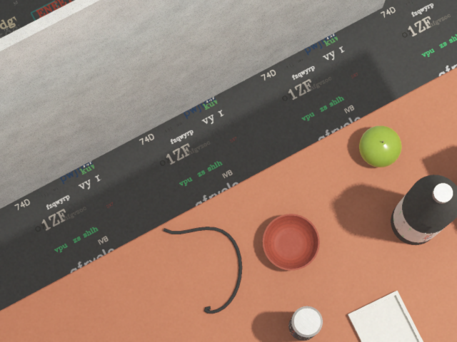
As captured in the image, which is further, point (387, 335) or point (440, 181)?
point (387, 335)

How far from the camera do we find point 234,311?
2.13 metres

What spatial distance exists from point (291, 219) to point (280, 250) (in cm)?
6.1

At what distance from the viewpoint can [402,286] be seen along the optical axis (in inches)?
84.17

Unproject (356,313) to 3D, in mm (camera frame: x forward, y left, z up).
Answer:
(2118, -232, -259)

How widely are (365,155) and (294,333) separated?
0.35 metres

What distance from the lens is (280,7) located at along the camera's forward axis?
8.487ft

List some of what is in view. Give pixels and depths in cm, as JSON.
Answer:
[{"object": "can", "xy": [305, 323], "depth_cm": 199.3}, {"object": "bottle", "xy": [425, 209], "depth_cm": 190.1}]

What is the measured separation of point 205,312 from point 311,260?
216mm

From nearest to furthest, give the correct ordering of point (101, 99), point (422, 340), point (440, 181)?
point (440, 181)
point (422, 340)
point (101, 99)

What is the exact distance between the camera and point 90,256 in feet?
9.64

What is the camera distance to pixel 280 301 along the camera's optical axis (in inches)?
84.05

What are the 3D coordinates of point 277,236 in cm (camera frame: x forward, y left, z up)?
(215.3, -9.0, -12.0)

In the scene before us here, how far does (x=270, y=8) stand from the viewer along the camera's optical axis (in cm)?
256.1

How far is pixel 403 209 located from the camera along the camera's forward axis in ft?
6.53

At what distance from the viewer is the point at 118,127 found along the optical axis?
2.82m

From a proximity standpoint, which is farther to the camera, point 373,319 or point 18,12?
point 18,12

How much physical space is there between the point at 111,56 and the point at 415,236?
0.70m
